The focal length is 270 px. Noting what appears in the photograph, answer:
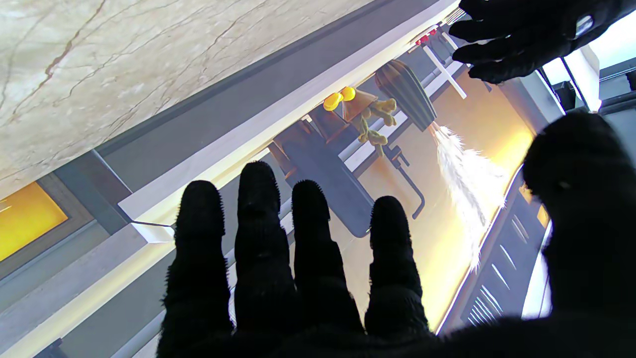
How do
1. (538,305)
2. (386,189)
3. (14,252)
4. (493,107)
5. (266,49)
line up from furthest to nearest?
(493,107) > (538,305) > (386,189) > (266,49) > (14,252)

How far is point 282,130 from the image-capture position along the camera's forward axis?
1.680ft

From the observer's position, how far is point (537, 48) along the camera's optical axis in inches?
10.00

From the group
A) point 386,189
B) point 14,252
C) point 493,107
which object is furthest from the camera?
point 493,107

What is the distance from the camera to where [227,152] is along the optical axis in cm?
46.2

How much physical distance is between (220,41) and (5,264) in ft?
1.24

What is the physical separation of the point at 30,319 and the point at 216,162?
295 mm

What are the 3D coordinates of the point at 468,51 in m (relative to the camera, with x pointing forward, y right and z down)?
(0.291, 0.163, -0.137)

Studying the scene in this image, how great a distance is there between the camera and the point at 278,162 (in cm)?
49.4

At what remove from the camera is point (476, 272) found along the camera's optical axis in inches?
25.20

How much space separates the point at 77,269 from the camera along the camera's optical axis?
34.7 cm

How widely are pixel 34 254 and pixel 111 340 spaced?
0.14 metres

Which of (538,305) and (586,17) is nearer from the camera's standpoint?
(586,17)

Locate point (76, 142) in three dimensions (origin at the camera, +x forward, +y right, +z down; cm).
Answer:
(33.9, -30.5, -4.6)

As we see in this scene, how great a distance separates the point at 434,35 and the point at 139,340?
957 mm

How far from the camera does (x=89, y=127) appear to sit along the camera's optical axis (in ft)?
1.06

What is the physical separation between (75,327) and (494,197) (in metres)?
0.89

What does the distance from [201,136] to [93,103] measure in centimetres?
17.3

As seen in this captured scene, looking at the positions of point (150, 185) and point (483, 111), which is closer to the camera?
point (150, 185)

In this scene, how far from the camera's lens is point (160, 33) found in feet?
0.84

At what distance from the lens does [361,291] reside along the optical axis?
1.644 ft

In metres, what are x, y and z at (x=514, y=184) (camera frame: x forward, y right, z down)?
(0.785, 0.571, 0.017)

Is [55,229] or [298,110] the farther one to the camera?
[298,110]
